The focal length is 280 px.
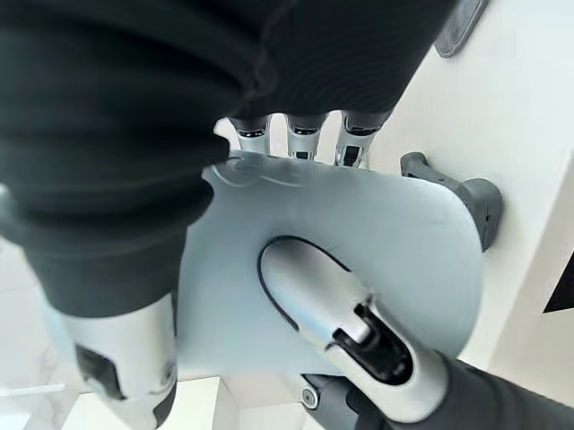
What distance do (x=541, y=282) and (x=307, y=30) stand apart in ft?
1.252

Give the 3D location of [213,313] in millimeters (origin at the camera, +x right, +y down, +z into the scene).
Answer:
(-22, 30, 103)

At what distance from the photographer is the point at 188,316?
0.334 ft

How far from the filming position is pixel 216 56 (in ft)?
0.181

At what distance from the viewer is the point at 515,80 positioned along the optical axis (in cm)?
28.2

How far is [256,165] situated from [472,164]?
15.23 inches

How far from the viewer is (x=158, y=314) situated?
0.259 ft

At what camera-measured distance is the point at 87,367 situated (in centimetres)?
7.4

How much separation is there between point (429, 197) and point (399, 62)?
0.054 meters

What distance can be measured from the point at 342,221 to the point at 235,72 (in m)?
0.063

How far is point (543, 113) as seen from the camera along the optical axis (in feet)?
0.832

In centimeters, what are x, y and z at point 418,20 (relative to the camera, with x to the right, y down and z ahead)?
(3.4, -4.9, 6.4)

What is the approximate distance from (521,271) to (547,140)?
14.1 cm

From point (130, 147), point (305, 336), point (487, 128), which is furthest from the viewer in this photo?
point (487, 128)

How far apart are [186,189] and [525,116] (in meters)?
0.361

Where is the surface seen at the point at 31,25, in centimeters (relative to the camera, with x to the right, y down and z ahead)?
(-3.5, -3.0, 3.9)

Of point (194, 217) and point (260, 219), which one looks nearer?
point (194, 217)

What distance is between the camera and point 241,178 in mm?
104

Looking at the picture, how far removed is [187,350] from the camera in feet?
0.339

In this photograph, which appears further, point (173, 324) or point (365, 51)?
point (173, 324)

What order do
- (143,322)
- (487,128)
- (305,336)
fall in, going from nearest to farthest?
(143,322) < (305,336) < (487,128)

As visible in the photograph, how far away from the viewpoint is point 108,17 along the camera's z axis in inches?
1.66

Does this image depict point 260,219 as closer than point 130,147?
No
